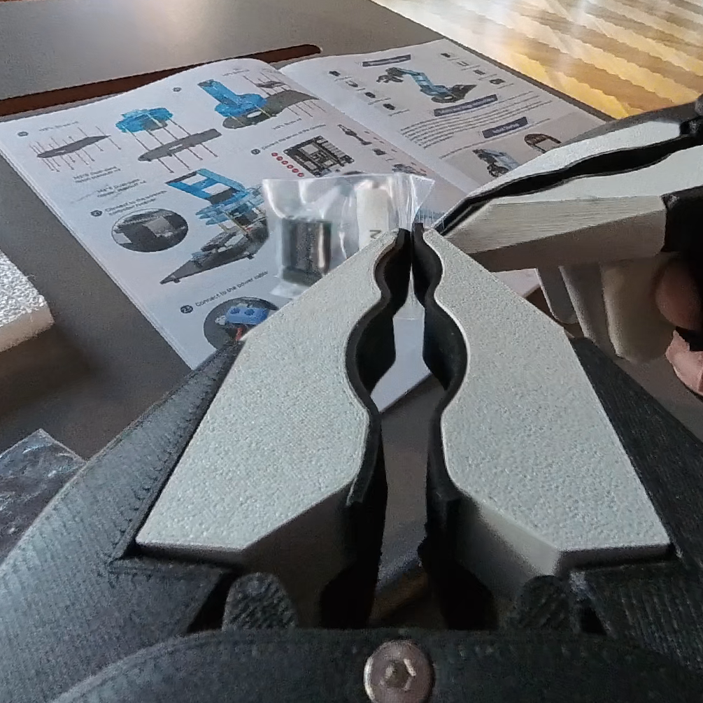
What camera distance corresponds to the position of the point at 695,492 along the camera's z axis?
68 millimetres

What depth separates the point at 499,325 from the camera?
97 millimetres

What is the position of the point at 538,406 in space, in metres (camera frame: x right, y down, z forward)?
(0.028, 0.008, 0.081)

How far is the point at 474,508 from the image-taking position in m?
0.070

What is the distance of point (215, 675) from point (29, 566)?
29 millimetres

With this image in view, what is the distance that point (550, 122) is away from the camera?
438 millimetres

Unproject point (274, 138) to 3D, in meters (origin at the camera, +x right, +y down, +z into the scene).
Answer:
(-0.044, -0.135, 0.346)

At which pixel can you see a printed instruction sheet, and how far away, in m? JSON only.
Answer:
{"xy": [194, 152], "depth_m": 0.337}

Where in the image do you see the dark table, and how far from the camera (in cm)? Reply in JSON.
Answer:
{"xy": [85, 341], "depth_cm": 24.5}

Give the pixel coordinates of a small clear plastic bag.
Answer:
(325, 231)

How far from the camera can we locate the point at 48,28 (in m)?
0.437

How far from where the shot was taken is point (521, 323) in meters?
0.097

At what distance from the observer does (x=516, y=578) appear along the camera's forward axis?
2.75 inches

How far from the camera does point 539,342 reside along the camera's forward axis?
92 millimetres
